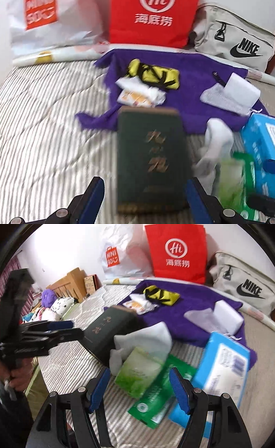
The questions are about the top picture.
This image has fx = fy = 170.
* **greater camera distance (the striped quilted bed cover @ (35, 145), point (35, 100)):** point (35, 100)
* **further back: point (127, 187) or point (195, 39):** point (195, 39)
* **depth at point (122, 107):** 205 mm
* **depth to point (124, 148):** 164 mm
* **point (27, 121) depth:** 248 mm
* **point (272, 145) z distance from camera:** 198 mm
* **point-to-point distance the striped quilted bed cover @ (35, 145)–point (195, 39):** 509 mm
